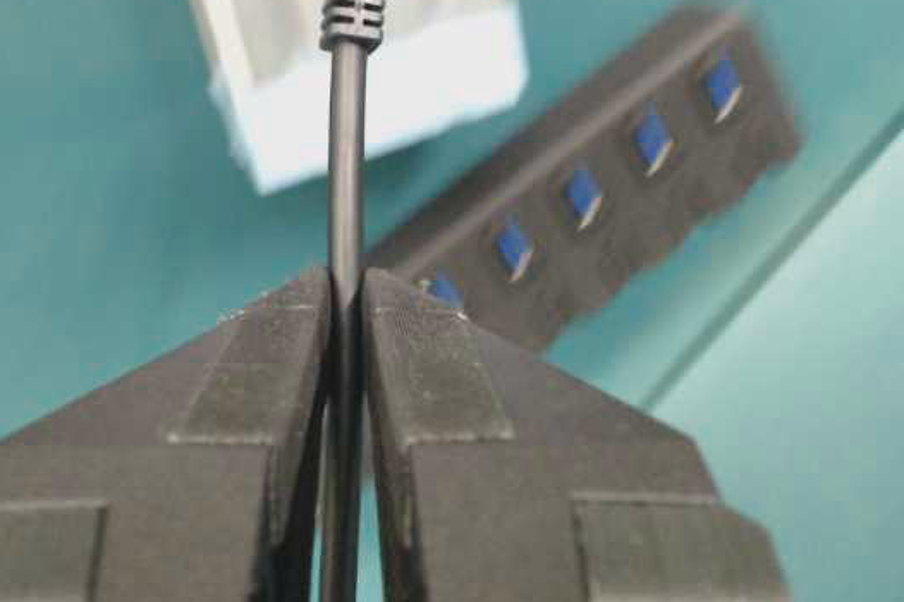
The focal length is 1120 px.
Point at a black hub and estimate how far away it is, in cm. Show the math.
Location: (612, 184)
Edge pixels: (537, 116), (653, 265)
Apparent size = √((653 − 537)² + (265 − 116)²) = 189 px
Real size ≈ 4.7 cm
Depth = focal length × real size / apparent size = 1120 × 4.7 / 189 = 27.9 cm
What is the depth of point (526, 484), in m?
0.077
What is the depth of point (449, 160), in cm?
27.2
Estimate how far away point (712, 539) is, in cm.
7.2
